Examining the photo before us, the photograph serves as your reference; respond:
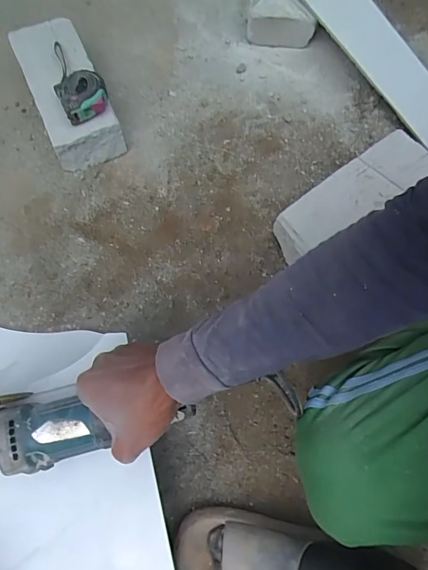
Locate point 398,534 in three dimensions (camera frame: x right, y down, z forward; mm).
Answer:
(151, 205, 336)

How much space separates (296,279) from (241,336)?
6.5 centimetres

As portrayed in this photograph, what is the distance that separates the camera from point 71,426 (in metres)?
0.406

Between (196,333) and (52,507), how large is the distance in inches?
11.03

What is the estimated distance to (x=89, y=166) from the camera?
696mm

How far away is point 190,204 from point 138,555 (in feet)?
1.632

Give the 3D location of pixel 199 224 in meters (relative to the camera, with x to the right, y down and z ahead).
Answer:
(-0.024, -0.101, 0.668)

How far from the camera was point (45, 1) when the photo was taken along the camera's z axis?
0.830 m

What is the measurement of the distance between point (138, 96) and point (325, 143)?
0.355 metres

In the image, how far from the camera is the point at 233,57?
0.794 m

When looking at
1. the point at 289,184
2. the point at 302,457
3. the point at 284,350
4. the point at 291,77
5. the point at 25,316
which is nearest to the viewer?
the point at 284,350

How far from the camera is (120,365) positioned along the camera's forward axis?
1.297ft

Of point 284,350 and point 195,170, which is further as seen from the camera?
point 195,170

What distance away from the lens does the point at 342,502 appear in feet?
1.115

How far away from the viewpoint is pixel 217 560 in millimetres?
486

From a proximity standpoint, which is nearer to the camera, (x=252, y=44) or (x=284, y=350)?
(x=284, y=350)

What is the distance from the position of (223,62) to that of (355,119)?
0.279m

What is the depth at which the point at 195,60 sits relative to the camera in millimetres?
794

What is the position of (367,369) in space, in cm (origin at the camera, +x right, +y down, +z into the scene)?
(15.2, 8.4, 40.2)

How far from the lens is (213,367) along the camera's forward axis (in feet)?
1.124

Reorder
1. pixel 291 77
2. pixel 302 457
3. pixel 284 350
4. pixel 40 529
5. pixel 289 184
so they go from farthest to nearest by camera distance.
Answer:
pixel 291 77 → pixel 289 184 → pixel 40 529 → pixel 302 457 → pixel 284 350

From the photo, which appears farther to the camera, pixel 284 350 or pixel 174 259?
pixel 174 259

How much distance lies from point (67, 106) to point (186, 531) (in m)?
0.615
